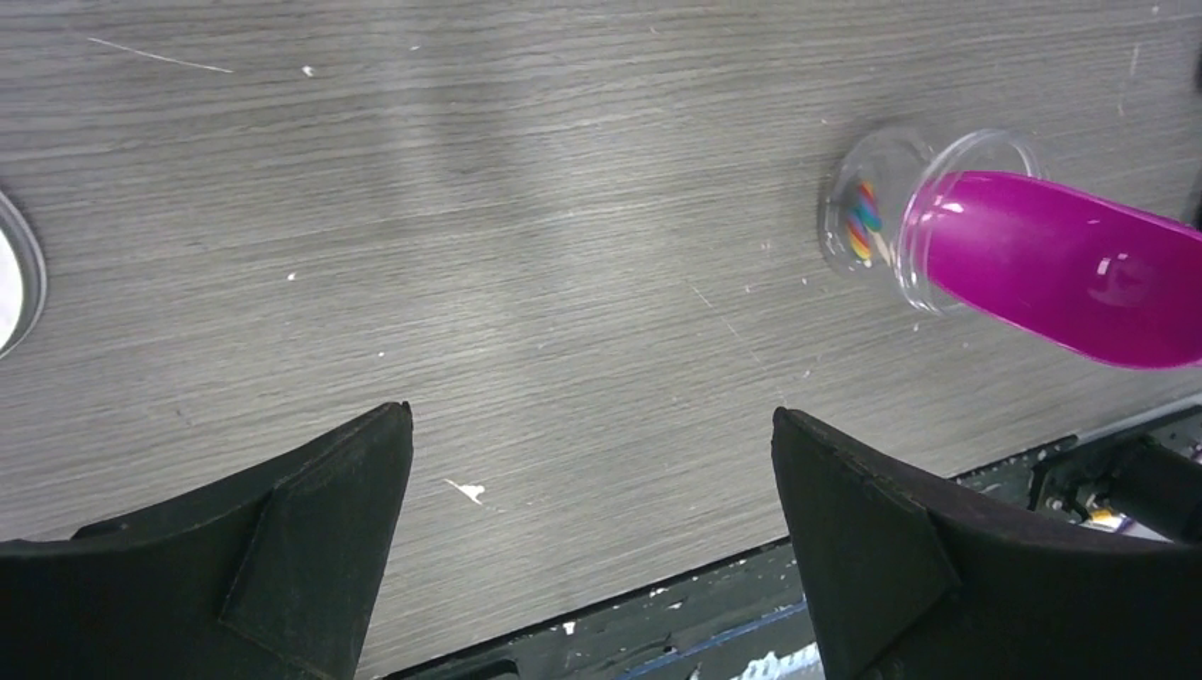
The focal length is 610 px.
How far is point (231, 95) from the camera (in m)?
0.202
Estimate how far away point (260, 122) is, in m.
0.207
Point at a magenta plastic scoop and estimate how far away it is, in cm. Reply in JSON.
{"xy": [1062, 261], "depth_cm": 23.2}
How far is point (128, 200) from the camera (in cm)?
20.2
